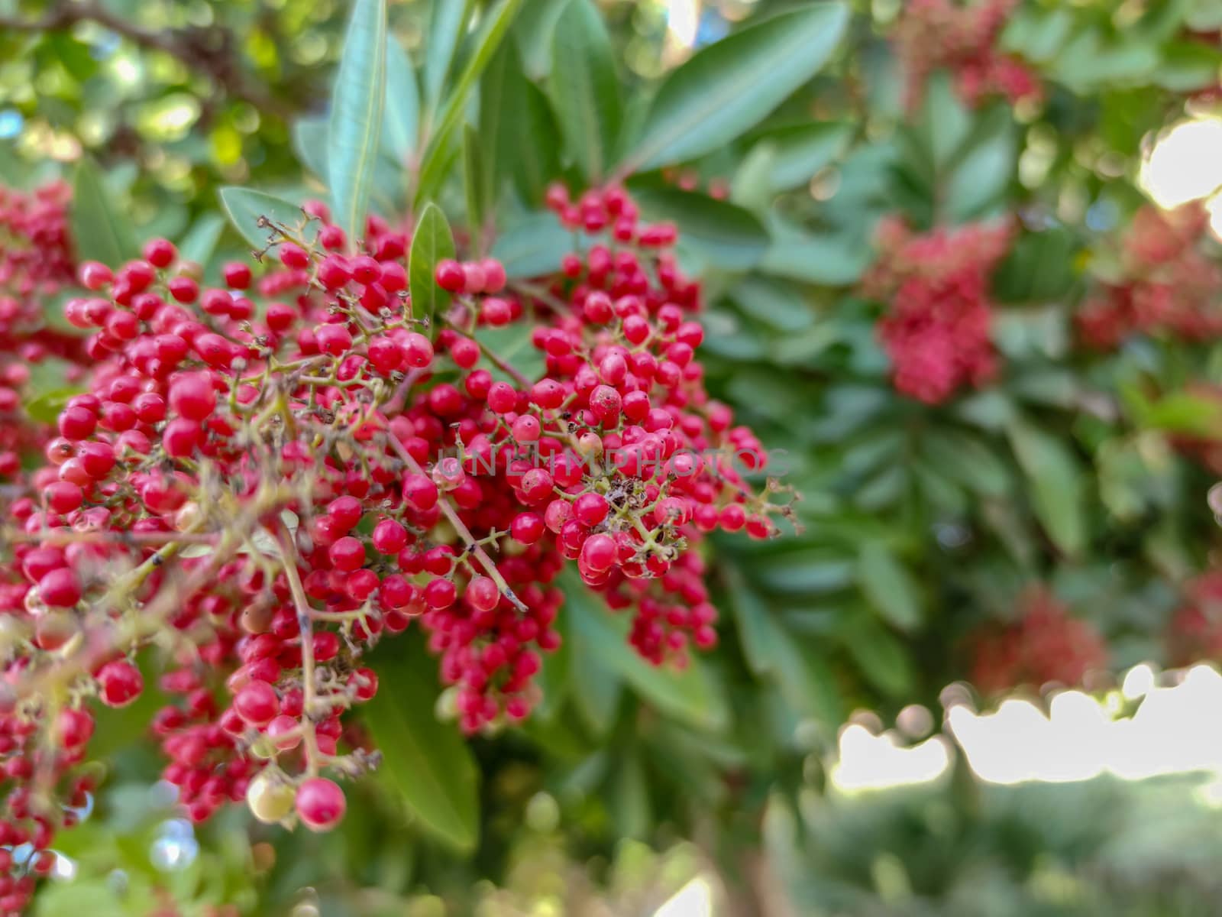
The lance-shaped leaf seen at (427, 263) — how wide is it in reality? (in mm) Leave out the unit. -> 7
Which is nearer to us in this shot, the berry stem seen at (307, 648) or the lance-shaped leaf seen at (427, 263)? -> berry stem
